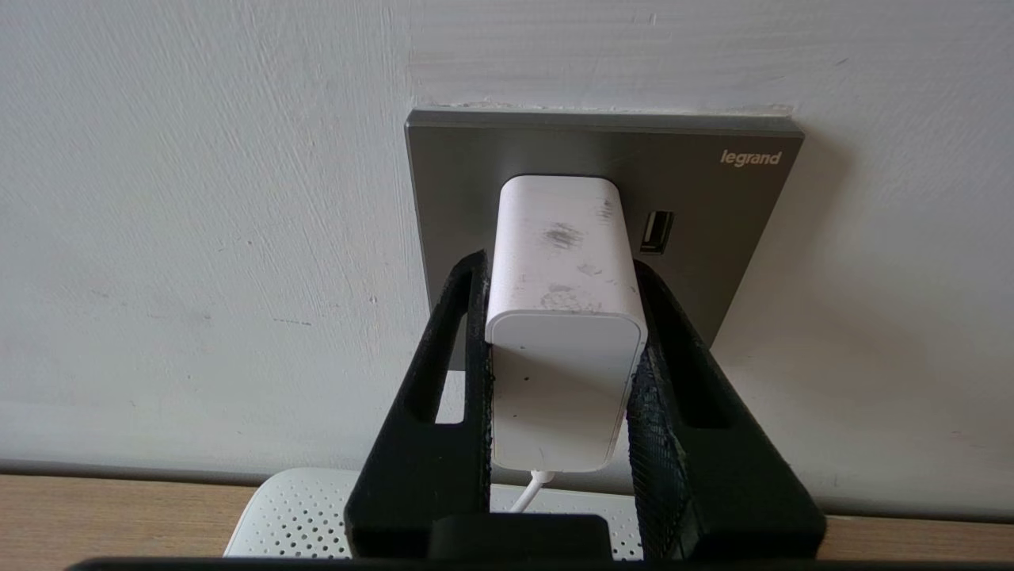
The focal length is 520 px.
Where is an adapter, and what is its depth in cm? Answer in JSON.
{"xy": [565, 317], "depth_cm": 9.2}
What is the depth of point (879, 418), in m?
0.19
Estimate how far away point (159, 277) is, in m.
0.16
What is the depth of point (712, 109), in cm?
11.3
